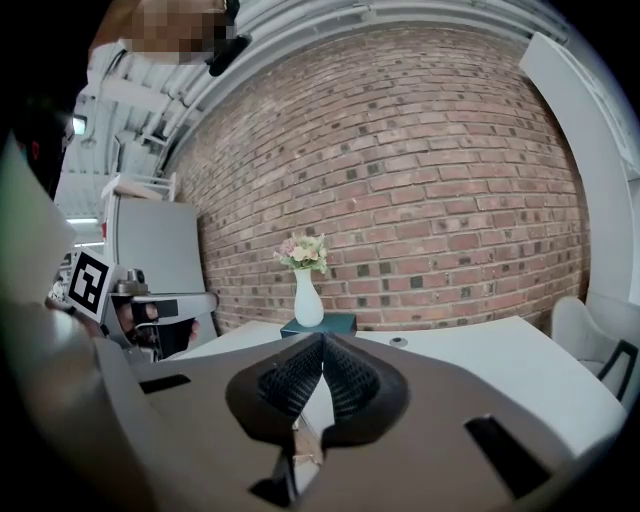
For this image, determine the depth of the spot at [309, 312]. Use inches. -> About 19.6 inches.
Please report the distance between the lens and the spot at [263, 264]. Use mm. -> About 716 millimeters.
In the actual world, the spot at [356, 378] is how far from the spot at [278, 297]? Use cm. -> About 68.4 centimeters.
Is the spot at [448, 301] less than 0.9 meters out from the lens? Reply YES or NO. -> YES.
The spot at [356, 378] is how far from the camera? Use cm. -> About 6.8 centimeters.
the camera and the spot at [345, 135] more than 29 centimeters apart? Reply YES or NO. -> YES.
